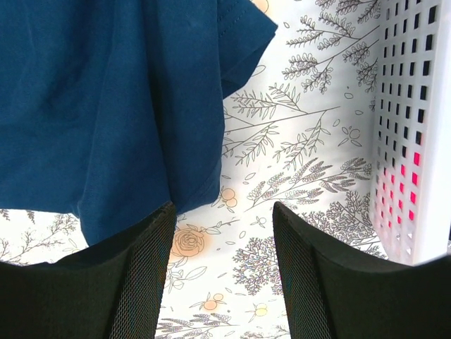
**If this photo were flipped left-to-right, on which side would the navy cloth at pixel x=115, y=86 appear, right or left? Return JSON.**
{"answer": "right"}

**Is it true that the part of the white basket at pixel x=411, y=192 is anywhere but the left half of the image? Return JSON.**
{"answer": "yes"}

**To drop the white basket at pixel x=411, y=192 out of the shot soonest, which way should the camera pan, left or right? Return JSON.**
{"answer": "left"}

